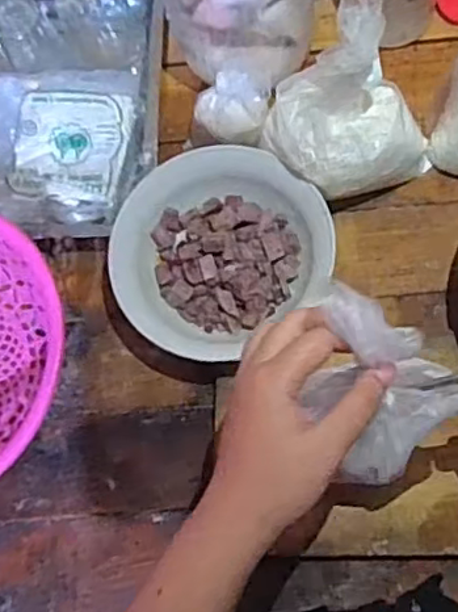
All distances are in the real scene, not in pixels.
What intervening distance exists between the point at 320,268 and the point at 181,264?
4.86 inches

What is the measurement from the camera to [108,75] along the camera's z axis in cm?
73.2

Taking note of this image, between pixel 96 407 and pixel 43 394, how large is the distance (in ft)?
0.25

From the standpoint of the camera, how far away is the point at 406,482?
593 millimetres

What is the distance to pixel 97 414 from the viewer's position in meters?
0.66

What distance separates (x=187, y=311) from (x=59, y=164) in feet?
0.60

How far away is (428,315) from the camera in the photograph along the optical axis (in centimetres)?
64.2

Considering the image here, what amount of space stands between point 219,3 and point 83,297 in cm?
31.5

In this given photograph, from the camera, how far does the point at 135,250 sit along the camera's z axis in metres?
0.65

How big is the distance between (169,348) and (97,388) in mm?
93

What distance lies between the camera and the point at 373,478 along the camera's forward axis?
0.53m

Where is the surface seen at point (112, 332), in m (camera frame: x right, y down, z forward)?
(-0.103, 0.024, 0.680)

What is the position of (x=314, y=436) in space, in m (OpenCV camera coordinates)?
(0.046, 0.069, 0.392)

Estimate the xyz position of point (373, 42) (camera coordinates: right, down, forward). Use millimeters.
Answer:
(107, -195, 536)

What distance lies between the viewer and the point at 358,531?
586 millimetres

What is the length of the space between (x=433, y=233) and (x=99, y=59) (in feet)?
1.25

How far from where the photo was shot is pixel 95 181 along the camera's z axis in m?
0.68

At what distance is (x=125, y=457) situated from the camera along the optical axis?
0.65m
